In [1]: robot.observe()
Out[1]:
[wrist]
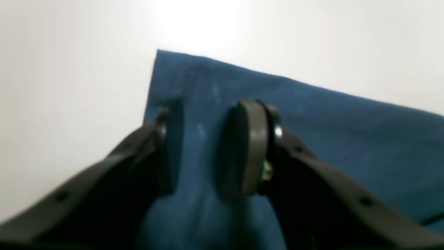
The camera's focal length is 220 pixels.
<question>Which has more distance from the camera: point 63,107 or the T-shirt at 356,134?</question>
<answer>I think the T-shirt at 356,134.</answer>
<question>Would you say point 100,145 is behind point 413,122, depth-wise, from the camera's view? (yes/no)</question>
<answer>no</answer>
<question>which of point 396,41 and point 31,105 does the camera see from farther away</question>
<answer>Point 396,41 is further.</answer>
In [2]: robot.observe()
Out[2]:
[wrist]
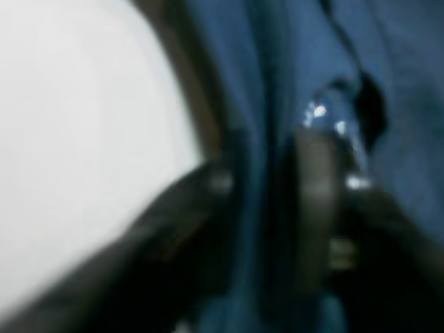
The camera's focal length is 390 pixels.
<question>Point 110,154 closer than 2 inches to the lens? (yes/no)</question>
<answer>no</answer>
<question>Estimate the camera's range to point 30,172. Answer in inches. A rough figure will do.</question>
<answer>About 5 inches.</answer>
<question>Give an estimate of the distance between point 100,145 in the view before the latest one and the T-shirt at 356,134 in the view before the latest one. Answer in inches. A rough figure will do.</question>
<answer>~6 inches</answer>
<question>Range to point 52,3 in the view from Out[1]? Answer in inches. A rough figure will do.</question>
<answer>The camera is 4 inches from point 52,3 in the view from Out[1].</answer>
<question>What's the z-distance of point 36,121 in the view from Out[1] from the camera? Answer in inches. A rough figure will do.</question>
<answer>It's about 4 inches away.</answer>
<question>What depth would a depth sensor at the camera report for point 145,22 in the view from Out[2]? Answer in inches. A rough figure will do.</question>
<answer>Around 5 inches.</answer>
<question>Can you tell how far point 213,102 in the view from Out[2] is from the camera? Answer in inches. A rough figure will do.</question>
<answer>Approximately 6 inches.</answer>
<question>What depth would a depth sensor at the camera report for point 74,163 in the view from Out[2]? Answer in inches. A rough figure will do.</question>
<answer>Roughly 5 inches.</answer>
